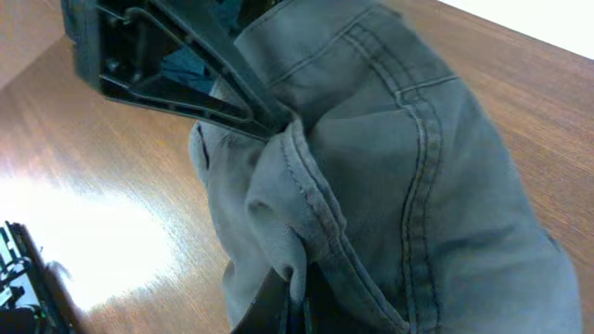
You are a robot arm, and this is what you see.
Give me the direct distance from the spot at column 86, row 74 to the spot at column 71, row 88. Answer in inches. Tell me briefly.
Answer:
approx 24.9 inches
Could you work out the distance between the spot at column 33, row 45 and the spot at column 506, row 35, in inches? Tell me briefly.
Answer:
approx 36.5 inches
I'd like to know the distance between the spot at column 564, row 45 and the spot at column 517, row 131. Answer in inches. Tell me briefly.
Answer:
5.7 inches
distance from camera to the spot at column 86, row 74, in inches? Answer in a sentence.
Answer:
Its depth is about 4.7 inches.
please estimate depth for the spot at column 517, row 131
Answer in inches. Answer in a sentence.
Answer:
Its depth is about 14.9 inches.
